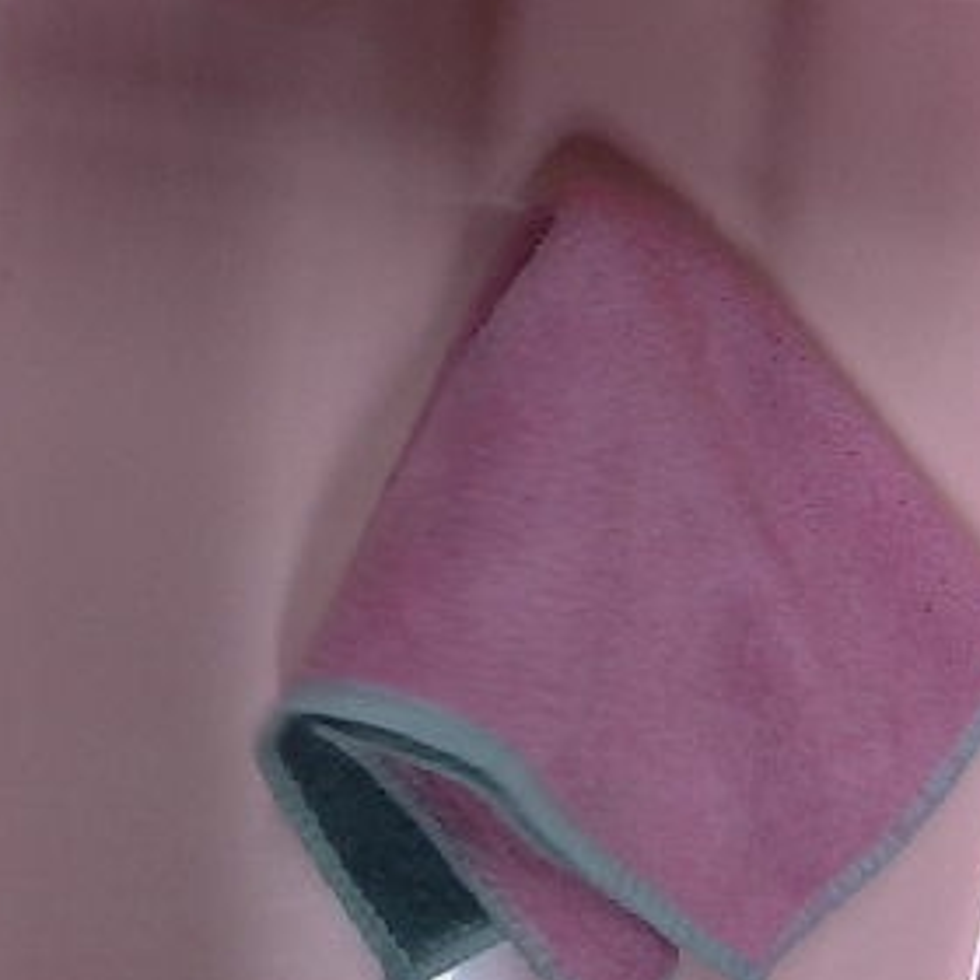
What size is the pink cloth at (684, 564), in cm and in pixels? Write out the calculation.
Real size ≈ 11.6 cm
Endpoints: (427, 833), (853, 388)
Size in pixels = √((853 − 427)² + (833 − 388)²) = 616 px
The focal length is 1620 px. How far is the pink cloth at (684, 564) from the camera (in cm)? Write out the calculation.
Depth = focal length × real size / size in pixels = 1620 × 11.6 / 616 = 30.5 cm
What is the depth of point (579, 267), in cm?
27.8
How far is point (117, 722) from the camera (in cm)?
31.6
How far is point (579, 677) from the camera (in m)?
0.281
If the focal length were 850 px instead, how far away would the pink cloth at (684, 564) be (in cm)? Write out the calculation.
Depth = focal length × real size / size in pixels = 850 × 11.6 / 616 = 16.0 cm
